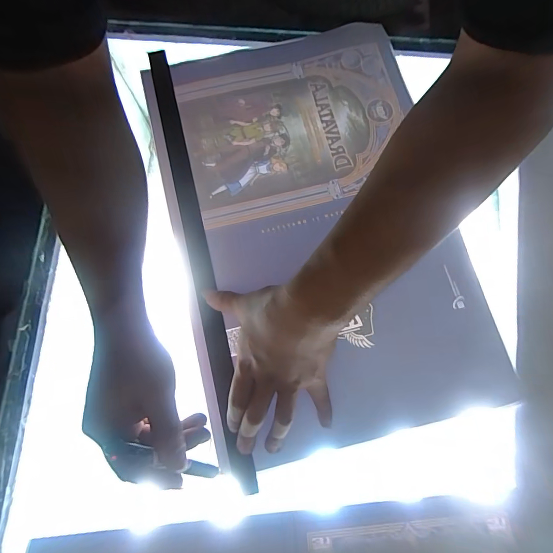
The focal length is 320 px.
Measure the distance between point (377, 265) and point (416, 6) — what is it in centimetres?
41.6

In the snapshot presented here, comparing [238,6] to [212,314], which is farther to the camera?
[238,6]

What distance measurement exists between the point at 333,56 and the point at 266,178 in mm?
186

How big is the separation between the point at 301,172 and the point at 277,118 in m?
0.076

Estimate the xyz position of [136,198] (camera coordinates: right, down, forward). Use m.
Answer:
(-0.134, -0.075, 0.310)

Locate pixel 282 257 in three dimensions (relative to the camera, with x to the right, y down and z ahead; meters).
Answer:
(0.007, -0.021, 0.361)

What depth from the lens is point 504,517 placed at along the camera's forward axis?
1.013 feet

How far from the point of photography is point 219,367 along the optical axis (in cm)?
33.7

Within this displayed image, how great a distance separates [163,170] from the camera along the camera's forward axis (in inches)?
14.92

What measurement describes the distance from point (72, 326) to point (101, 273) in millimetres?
159

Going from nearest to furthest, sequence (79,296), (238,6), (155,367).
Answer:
(155,367) < (79,296) < (238,6)

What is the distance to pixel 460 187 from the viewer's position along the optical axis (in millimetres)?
218

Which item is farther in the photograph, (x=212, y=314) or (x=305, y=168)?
(x=305, y=168)

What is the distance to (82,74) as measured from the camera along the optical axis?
0.903 feet

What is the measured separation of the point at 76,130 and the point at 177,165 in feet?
0.382

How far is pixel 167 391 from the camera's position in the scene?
258mm

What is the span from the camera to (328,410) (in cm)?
32.4

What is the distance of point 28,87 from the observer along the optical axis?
0.258 meters

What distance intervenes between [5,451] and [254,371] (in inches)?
10.36

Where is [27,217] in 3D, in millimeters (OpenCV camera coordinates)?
(-774, -184, 1010)

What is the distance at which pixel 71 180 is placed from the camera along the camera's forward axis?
0.928 feet

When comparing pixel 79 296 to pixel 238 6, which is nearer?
pixel 79 296

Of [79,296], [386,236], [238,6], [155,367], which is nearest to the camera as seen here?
[386,236]
